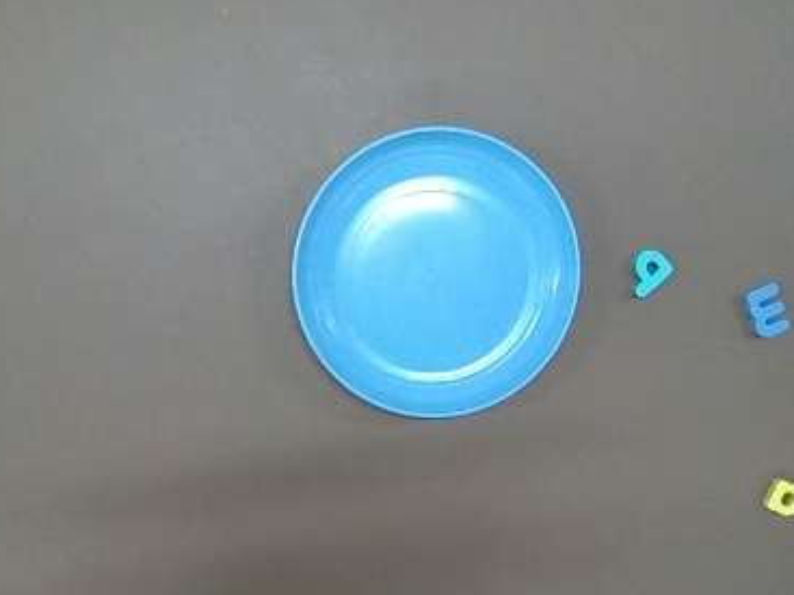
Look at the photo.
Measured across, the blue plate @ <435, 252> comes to twenty centimetres.
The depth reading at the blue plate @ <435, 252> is fifty-nine centimetres.
